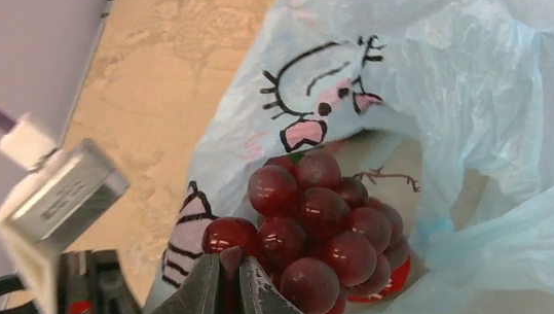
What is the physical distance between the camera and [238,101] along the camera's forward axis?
0.694 feet

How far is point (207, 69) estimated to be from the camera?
1.659 ft

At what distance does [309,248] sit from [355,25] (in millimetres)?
100

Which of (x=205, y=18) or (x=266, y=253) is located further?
(x=205, y=18)

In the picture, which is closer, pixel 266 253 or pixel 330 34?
pixel 266 253

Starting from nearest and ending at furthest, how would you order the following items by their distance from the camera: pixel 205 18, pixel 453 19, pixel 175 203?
pixel 453 19
pixel 175 203
pixel 205 18

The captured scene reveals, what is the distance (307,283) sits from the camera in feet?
0.473

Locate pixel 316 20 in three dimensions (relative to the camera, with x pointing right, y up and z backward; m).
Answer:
(0.016, 0.059, -0.202)

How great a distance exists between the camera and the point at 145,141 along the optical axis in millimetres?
520

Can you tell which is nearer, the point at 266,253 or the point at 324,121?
the point at 266,253

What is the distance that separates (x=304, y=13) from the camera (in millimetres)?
202

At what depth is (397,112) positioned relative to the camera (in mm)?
214

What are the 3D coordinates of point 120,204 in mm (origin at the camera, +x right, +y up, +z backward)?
(-183, -55, -505)

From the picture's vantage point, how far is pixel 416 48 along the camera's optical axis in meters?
0.203

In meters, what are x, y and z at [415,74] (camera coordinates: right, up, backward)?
(0.061, 0.036, -0.207)

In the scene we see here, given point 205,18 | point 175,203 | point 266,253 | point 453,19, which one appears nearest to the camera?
point 266,253

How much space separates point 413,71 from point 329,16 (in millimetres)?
45

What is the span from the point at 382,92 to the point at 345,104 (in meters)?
0.018

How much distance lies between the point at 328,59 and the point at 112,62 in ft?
1.581

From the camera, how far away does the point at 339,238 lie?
16.5cm

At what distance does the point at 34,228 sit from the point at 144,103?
39.9cm

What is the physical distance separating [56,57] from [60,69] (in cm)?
1.9

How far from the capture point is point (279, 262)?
15.6 cm
